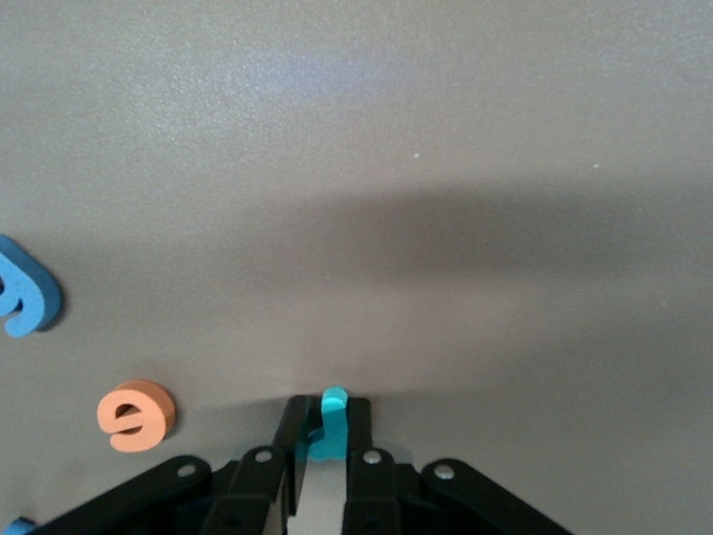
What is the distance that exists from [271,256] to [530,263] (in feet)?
0.283

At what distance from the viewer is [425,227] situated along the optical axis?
5.54 inches

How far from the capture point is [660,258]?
139 mm

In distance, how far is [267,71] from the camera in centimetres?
13.1

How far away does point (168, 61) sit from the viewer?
0.132 m

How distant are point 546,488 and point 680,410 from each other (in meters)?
0.055

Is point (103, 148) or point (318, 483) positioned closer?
point (103, 148)

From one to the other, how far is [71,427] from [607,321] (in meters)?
0.202

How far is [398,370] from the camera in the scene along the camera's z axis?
15.3 cm

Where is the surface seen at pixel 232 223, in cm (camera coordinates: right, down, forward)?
(-4.2, -1.5, 14.4)

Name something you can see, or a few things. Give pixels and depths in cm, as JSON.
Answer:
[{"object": "teal letter", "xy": [331, 424], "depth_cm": 15.2}]

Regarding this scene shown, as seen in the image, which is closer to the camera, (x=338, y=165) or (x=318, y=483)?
(x=338, y=165)

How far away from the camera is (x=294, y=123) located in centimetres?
13.5

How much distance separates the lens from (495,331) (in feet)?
0.486

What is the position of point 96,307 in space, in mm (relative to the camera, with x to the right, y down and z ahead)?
(-94, 14, 154)

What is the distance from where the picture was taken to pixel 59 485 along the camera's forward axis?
174mm

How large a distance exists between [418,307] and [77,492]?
0.158 m
